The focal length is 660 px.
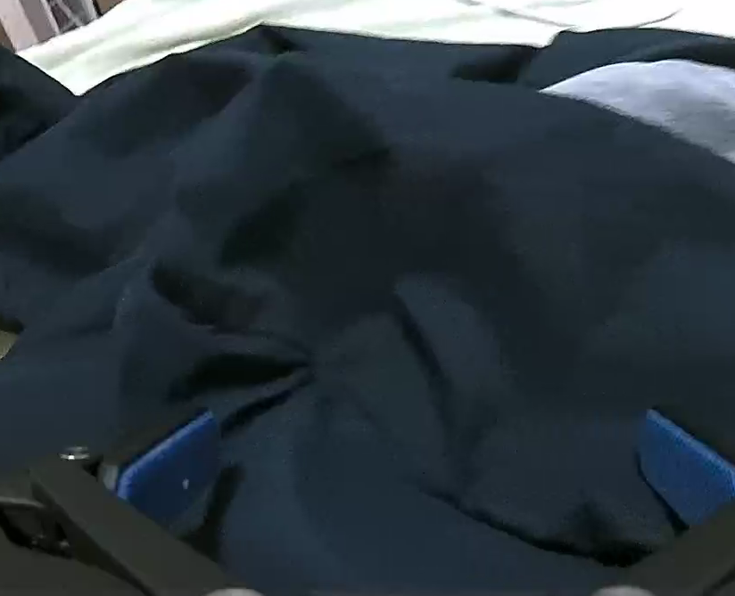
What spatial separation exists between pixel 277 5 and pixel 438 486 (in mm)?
377

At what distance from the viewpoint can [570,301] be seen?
17.0 centimetres

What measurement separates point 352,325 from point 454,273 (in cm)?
3.0

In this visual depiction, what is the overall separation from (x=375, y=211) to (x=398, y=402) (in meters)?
0.051

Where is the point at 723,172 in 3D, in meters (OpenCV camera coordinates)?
(0.096, -0.034, 0.161)

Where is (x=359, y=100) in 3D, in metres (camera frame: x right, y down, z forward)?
(-0.003, -0.057, 0.188)

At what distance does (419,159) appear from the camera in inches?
6.98

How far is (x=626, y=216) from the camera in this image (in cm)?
16.8

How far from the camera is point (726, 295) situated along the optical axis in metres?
0.153

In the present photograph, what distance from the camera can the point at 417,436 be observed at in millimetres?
168

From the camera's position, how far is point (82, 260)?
9.40 inches

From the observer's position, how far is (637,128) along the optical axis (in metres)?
0.172

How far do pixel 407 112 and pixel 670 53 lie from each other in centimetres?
9.7

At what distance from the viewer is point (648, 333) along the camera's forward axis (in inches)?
6.26

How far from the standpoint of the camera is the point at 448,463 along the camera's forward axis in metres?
0.163

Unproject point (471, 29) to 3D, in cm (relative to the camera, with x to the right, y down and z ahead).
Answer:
(6.1, -16.4, 38.1)

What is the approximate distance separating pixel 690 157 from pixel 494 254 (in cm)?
6.1
